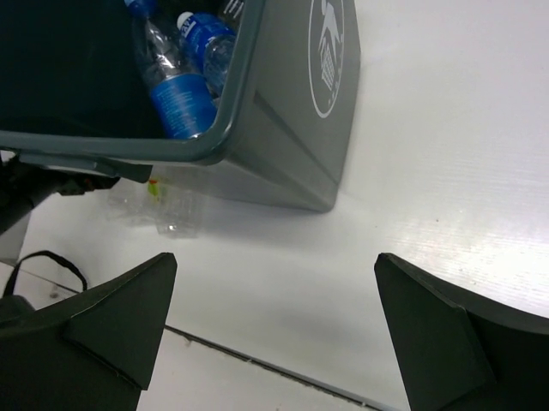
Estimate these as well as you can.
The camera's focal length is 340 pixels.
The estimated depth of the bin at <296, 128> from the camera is 260 mm.
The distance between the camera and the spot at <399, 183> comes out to 450 mm.
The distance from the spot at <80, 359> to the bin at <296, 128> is 215 mm.
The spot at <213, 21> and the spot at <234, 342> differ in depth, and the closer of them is the spot at <213, 21>.
